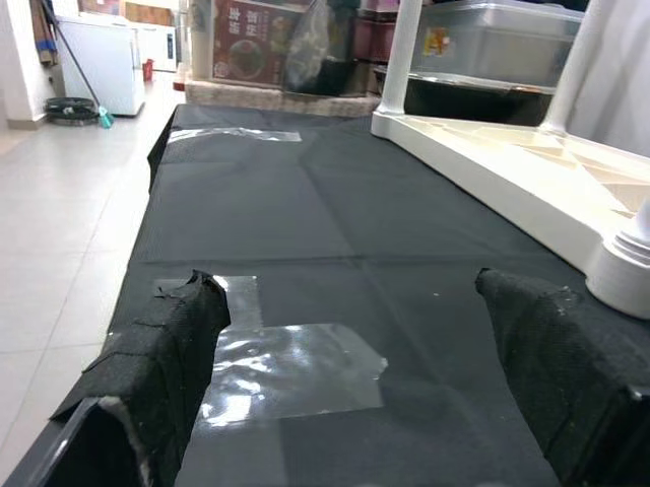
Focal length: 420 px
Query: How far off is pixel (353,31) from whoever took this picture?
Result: The camera is 114.3 centimetres from pixel (353,31).
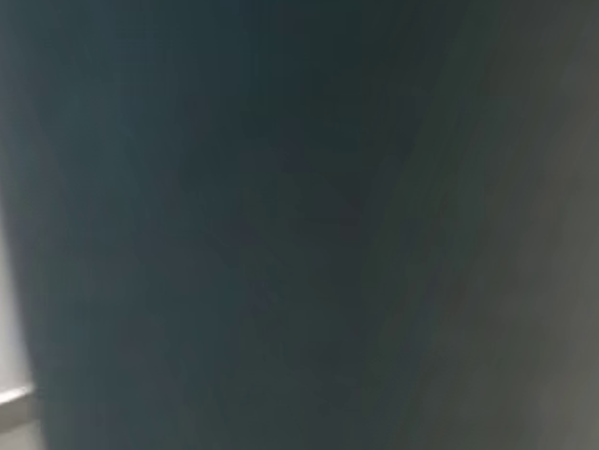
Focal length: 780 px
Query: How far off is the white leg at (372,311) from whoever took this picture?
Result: The camera is 4.8 centimetres from the white leg at (372,311).
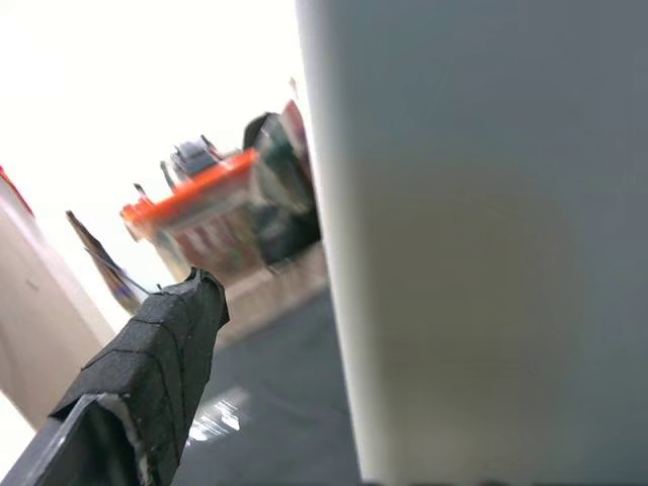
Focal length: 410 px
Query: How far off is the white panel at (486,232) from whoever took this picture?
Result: The camera is 6.1 centimetres from the white panel at (486,232).
